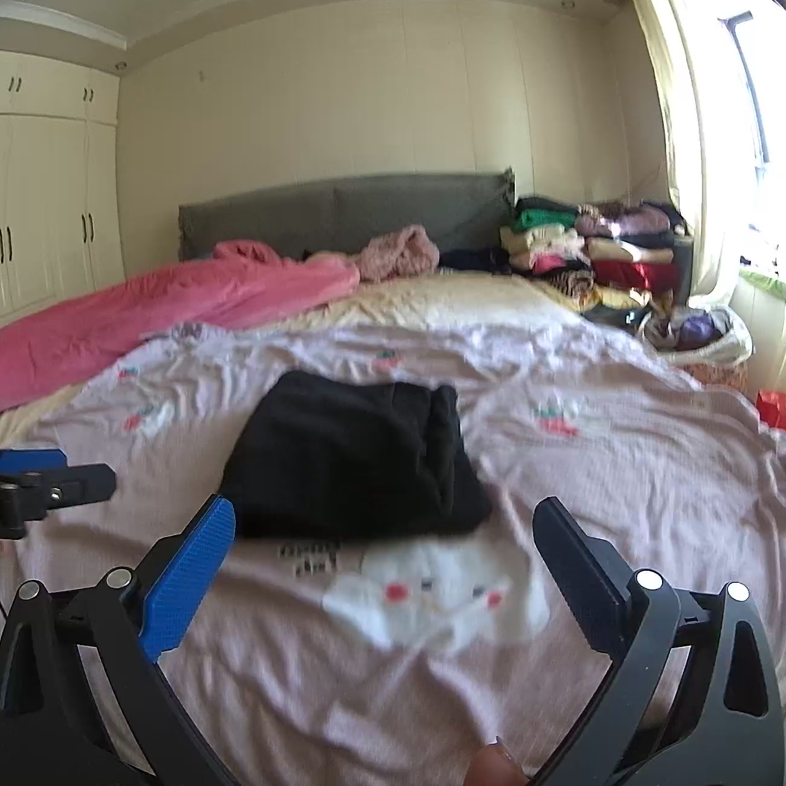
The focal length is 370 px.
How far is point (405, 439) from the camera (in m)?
0.27
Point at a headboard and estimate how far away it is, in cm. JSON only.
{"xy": [462, 211], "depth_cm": 191.2}
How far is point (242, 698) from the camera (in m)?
0.15
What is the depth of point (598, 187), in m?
1.95
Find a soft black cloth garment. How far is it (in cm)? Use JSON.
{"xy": [331, 459], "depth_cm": 27.0}
